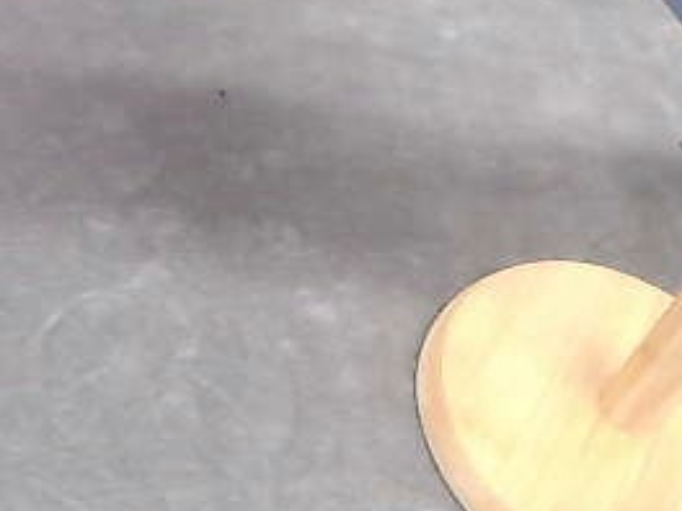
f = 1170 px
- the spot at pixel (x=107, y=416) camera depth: 37cm
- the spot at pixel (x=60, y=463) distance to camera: 35cm
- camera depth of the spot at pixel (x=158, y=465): 36cm
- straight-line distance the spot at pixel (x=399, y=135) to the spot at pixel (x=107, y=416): 19cm
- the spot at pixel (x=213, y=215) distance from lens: 44cm
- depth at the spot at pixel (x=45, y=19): 49cm
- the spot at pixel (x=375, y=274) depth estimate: 45cm
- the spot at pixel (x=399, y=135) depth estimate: 51cm
